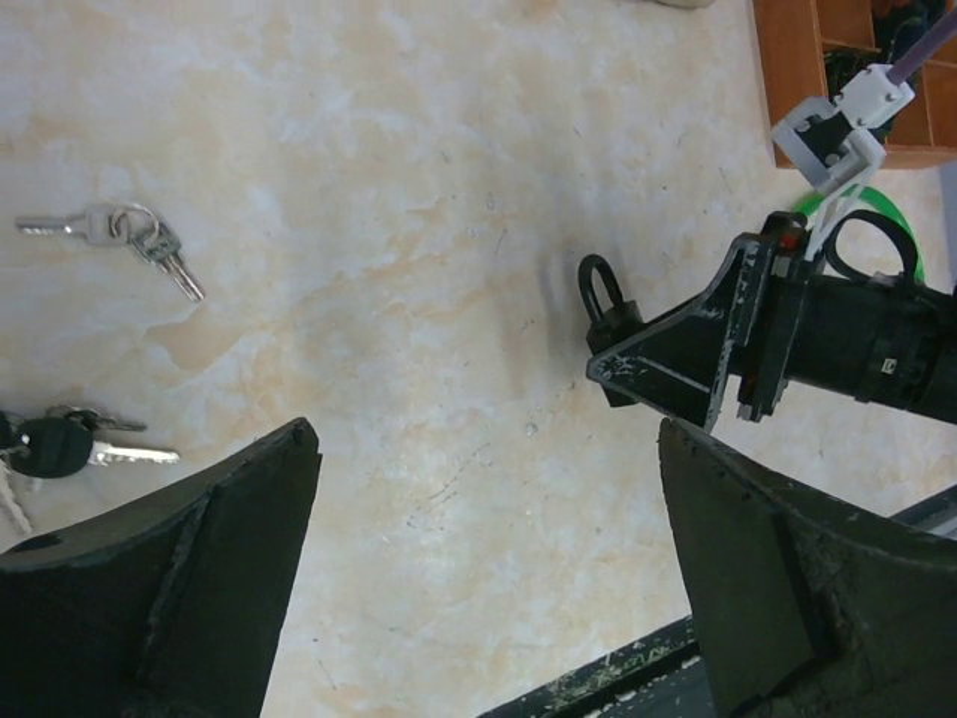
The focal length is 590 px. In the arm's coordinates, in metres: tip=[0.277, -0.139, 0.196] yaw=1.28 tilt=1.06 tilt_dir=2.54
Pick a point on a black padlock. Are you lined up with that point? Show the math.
Black padlock: pixel (616, 322)
Spot straight below the gripper: (327, 428)
Error right in the image ≈ 0.155 m
Error up in the image ≈ 0.061 m
Image right, in the arm's axes = (cos(yaw), sin(yaw)) = (cos(1.28), sin(1.28)) = (0.287, 0.958)
Image up, in the arm's axes = (-sin(yaw), cos(yaw)) = (-0.958, 0.287)
Move = error right * image right + error up * image up = 0.155 * (0.287, 0.958) + 0.061 * (-0.958, 0.287) = (-0.014, 0.166) m
Goal = tip + move = (0.277, -0.139) + (-0.014, 0.166) = (0.263, 0.027) m
Length of the move = sqrt((-0.014)^2 + 0.166^2) = 0.167 m
Lined up (within 0.02 m)? 0.167 >= 0.02, so no
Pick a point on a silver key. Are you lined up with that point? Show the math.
Silver key: pixel (91, 225)
Spot straight below the gripper: (327, 428)
Error right in the image ≈ -0.111 m
Error up in the image ≈ 0.091 m
Image right, in the arm's axes = (cos(yaw), sin(yaw)) = (cos(1.28), sin(1.28)) = (0.287, 0.958)
Image up, in the arm's axes = (-sin(yaw), cos(yaw)) = (-0.958, 0.287)
Move = error right * image right + error up * image up = -0.111 * (0.287, 0.958) + 0.091 * (-0.958, 0.287) = (-0.119, -0.080) m
Goal = tip + move = (0.277, -0.139) + (-0.119, -0.080) = (0.158, -0.219) m
Length of the move = sqrt((-0.119)^2 + (-0.080)^2) = 0.143 m
Lined up (within 0.02 m)? 0.143 >= 0.02, so no
